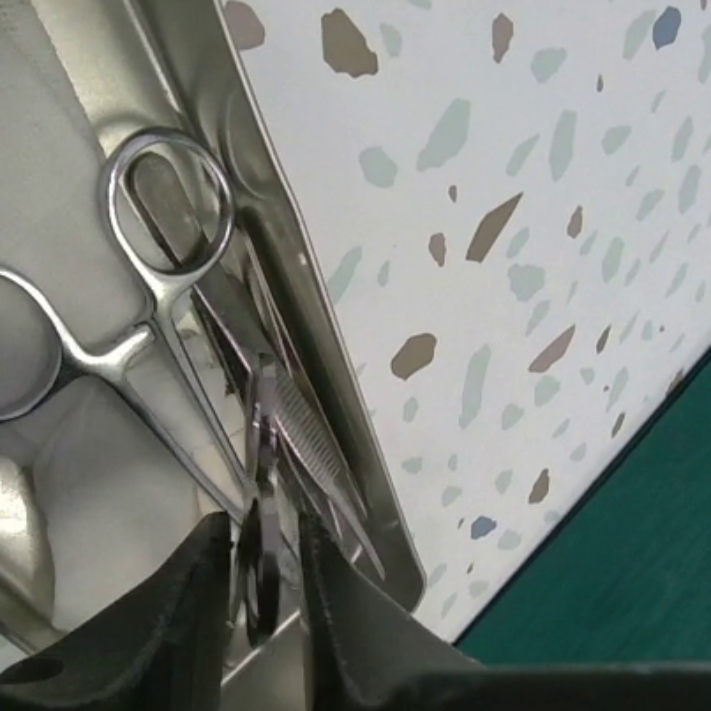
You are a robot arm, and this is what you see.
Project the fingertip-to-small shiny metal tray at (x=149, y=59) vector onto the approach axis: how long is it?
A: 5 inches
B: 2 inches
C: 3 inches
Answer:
B: 2 inches
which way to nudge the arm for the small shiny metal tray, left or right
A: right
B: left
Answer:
B: left
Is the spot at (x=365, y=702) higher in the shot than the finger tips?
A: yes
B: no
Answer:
B: no
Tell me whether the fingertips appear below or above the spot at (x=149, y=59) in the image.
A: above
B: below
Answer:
B: below
